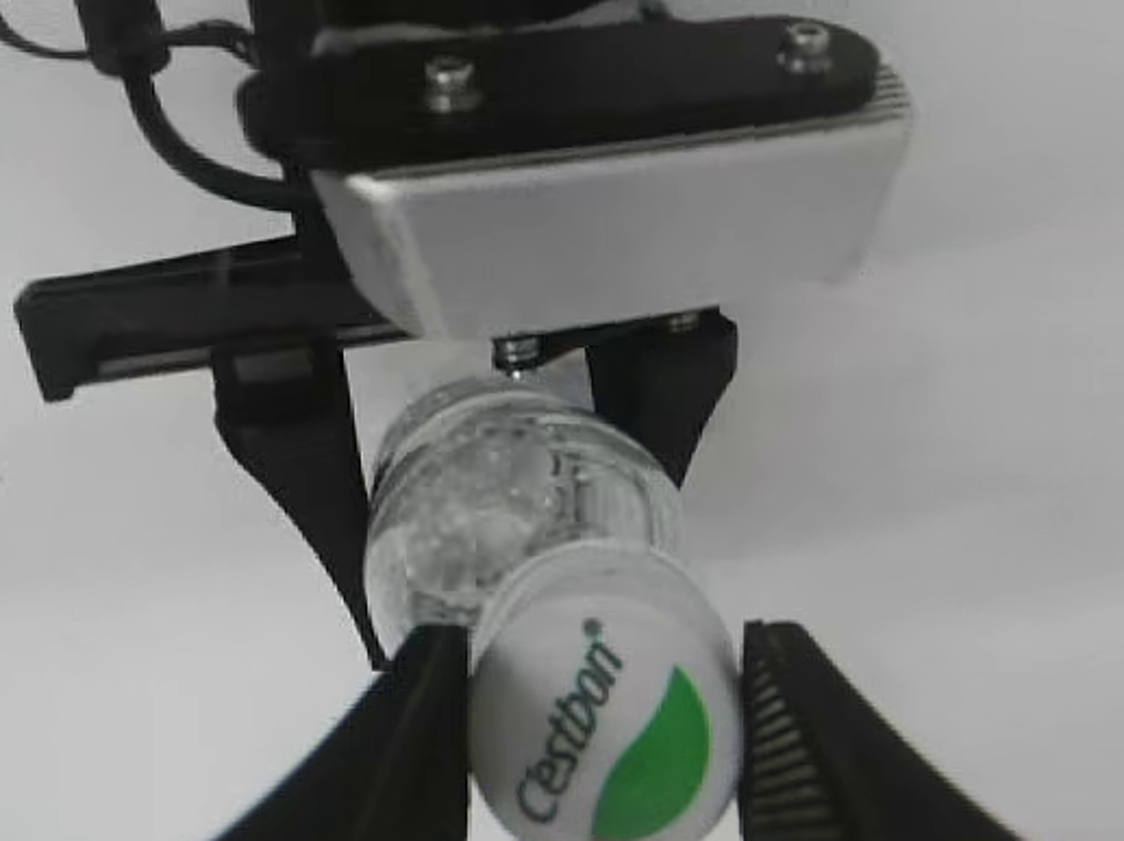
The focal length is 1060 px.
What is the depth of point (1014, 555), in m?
0.30
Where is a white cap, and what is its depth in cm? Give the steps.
Pixel: (603, 685)
Edges: (470, 708), (738, 708)
Span in the image = 738 − 470 = 268 px
Real span ≈ 2.8 cm
Depth = focal length × real span / span in the image = 1060 × 2.8 / 268 = 11.1 cm
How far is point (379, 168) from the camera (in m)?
0.11
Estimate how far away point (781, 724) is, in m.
0.10
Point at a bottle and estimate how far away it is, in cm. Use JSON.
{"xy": [520, 520], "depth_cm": 17.6}
